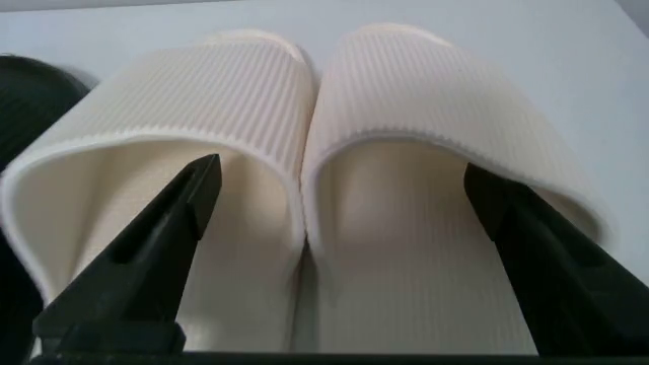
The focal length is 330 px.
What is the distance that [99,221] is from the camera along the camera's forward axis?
0.14m

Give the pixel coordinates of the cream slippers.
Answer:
(406, 264)
